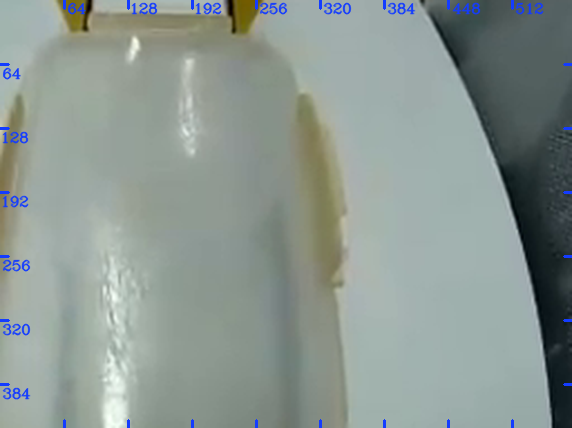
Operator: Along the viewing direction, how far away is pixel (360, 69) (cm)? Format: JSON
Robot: {"estimate_cm": 31.4}
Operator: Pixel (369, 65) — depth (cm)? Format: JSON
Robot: {"estimate_cm": 31.8}
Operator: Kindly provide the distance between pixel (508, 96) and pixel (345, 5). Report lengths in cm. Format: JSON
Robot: {"estimate_cm": 14.5}
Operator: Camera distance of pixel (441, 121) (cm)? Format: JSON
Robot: {"estimate_cm": 30.2}
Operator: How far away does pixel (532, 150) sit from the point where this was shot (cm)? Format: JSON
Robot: {"estimate_cm": 33.3}
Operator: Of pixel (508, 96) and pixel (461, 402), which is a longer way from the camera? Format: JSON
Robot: {"estimate": "pixel (508, 96)"}
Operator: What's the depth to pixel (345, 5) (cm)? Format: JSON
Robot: {"estimate_cm": 35.0}
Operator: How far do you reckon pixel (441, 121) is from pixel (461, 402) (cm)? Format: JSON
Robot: {"estimate_cm": 17.6}
